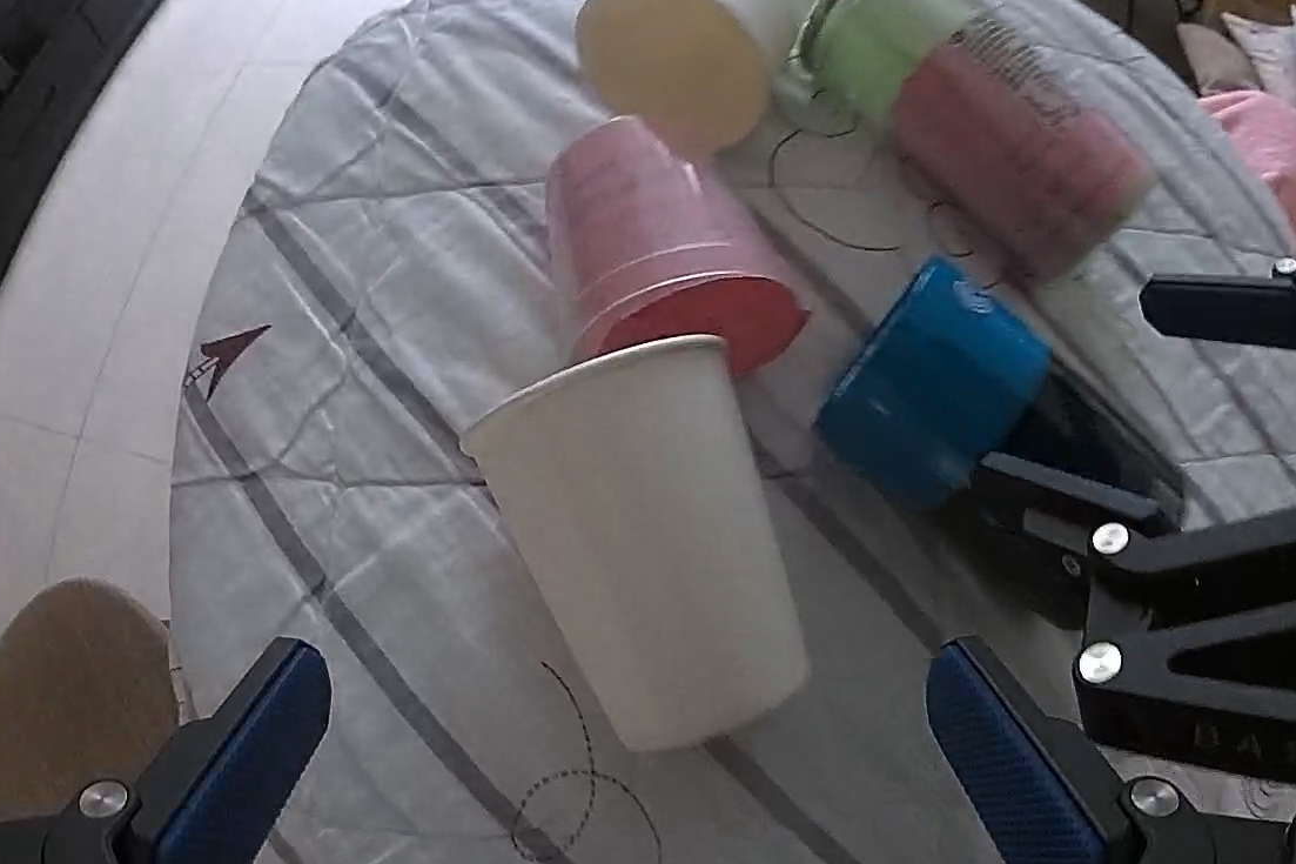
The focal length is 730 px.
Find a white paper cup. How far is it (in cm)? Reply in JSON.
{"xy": [623, 470], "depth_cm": 15.5}
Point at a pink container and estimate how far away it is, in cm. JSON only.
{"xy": [655, 253], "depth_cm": 17.7}
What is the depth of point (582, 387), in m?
0.153
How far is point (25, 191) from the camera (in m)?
0.995
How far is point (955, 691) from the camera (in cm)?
9.8
